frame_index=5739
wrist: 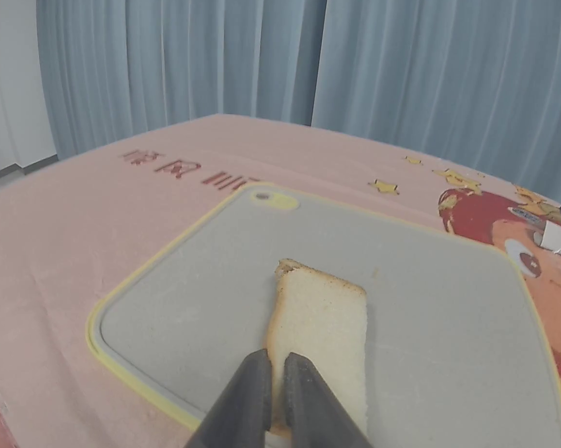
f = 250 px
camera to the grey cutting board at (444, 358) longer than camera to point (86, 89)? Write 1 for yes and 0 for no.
0

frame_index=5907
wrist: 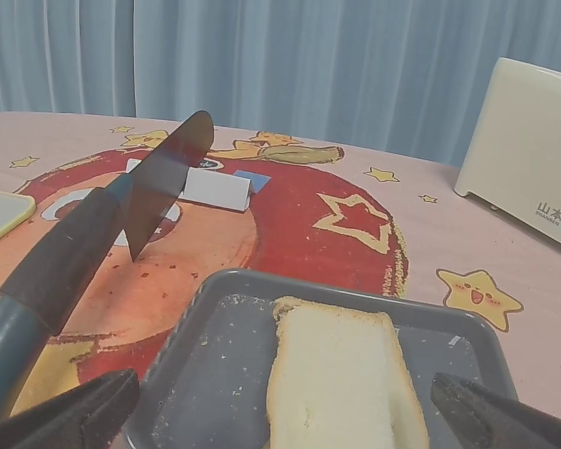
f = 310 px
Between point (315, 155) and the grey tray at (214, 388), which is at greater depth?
point (315, 155)

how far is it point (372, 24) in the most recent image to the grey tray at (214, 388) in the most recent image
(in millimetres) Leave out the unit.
906

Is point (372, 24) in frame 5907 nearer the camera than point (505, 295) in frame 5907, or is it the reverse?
point (505, 295) in frame 5907

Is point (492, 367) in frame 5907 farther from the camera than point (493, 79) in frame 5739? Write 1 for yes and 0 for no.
0

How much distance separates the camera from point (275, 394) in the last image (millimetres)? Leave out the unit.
105

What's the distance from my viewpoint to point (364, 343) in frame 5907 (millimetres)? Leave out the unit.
129

